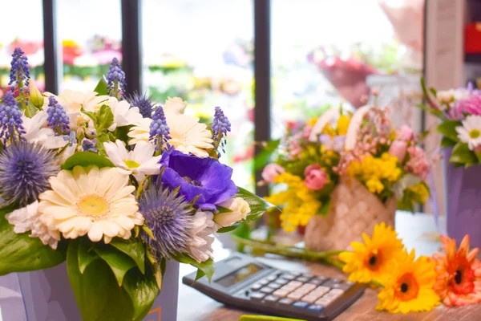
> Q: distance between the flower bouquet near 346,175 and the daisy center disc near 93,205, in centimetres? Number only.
64.9
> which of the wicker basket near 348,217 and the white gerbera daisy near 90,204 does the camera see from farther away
wicker basket
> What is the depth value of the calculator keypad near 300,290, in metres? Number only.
1.170
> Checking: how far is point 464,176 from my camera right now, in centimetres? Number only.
149.7
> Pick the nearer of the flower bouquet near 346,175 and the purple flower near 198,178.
purple flower
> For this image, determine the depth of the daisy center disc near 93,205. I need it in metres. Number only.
0.812
